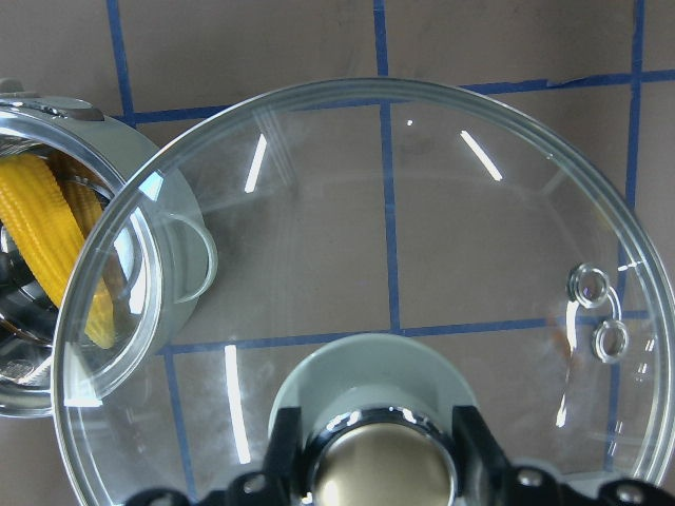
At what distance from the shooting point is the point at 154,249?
1.080 ft

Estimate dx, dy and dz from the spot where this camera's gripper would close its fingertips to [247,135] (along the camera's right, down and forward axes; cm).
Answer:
(-5.0, -10.6, 3.7)

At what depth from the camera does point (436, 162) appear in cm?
46.0

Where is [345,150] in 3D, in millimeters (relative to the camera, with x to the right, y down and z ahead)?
(1, -94, 461)

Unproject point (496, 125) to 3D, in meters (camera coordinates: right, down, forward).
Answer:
(0.061, -0.050, 0.195)

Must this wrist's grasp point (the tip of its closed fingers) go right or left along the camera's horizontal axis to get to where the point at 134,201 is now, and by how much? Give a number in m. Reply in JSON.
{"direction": "left", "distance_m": 0.091}

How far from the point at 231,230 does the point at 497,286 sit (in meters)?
0.273

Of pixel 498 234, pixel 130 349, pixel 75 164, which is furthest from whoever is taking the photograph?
pixel 498 234

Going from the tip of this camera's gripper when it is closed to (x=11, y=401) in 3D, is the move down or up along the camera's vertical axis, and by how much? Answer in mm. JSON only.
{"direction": "down", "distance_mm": 61}

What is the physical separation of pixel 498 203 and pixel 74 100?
1.284 feet

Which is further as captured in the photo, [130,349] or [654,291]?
[130,349]

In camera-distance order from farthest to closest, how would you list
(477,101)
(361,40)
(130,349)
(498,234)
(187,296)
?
(498,234)
(361,40)
(187,296)
(130,349)
(477,101)

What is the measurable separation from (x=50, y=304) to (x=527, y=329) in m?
0.474

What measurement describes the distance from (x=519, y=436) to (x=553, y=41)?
14.68 inches

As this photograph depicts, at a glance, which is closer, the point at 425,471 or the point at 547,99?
the point at 425,471

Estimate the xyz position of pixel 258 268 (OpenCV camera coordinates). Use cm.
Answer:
(-8.4, 1.8, 48.2)

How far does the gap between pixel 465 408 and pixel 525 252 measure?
366 mm

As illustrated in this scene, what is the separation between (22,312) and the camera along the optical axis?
0.461 m

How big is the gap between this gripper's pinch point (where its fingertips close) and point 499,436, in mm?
354

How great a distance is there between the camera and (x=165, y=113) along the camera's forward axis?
467 mm

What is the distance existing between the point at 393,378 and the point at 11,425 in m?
0.566

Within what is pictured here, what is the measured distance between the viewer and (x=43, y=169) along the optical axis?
398 millimetres

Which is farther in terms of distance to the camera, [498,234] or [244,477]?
[498,234]

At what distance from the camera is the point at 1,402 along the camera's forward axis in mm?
383

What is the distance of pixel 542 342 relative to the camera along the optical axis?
498 millimetres

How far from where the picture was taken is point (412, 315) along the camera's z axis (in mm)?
512

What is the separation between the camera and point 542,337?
49.5cm
